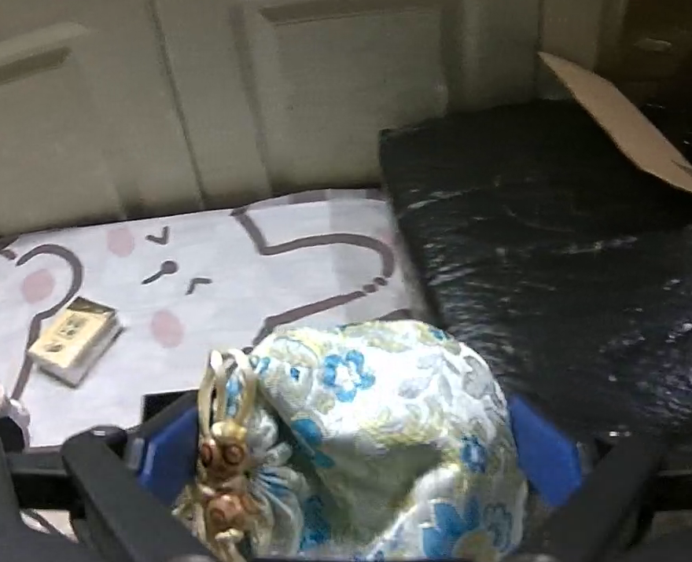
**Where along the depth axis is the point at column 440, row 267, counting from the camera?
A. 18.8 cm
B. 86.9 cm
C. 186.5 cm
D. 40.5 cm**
D.

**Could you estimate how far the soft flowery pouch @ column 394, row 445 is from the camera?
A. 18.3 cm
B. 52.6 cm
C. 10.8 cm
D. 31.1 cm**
C.

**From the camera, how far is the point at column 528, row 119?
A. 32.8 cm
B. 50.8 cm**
B.

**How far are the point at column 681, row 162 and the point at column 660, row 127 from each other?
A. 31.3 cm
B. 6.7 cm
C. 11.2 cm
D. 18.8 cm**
C.

